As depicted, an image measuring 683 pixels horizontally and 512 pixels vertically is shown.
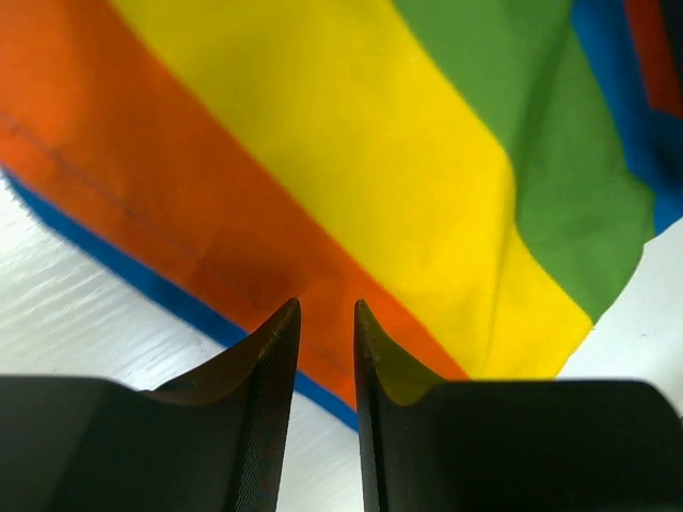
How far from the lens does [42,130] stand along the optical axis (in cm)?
10.9

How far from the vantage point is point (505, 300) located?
7.89 inches

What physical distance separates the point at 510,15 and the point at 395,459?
0.524 ft

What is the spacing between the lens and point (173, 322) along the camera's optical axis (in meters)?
0.150

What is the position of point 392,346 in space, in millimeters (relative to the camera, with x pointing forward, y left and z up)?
(102, -12, -21)

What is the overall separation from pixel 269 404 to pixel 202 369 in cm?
1.7

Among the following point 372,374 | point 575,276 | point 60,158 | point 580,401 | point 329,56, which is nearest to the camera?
point 580,401

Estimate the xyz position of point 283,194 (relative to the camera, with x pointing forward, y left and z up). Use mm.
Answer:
(144, 20, 22)

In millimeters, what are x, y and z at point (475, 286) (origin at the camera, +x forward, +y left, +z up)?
(184, -59, -12)

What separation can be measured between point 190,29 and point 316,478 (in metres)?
0.196

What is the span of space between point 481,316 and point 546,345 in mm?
57

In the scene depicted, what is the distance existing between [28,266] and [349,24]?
0.125 metres

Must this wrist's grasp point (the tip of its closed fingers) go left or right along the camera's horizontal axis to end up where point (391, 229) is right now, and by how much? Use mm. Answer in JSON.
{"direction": "right", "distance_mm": 25}

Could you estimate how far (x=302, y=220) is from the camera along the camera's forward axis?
150 mm

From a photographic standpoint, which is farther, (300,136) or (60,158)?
(300,136)

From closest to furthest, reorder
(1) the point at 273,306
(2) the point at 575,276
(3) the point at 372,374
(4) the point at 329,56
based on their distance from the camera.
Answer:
(3) the point at 372,374 → (4) the point at 329,56 → (1) the point at 273,306 → (2) the point at 575,276

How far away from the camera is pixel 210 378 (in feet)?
0.260

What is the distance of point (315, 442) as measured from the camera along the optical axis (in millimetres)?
197

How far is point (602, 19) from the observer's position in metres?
0.169

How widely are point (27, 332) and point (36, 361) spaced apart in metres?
0.011

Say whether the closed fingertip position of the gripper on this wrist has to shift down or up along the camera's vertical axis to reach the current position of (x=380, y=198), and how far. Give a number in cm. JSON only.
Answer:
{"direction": "up", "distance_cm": 4.0}

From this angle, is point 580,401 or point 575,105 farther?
point 575,105

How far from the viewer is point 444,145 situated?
16.1 cm

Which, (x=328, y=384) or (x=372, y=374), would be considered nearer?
(x=372, y=374)

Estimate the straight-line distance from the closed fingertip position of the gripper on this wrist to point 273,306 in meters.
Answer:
0.020

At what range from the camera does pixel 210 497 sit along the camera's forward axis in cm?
6.2

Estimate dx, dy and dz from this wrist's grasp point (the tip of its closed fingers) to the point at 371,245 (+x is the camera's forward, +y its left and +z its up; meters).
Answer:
(0.013, -0.018, 0.022)
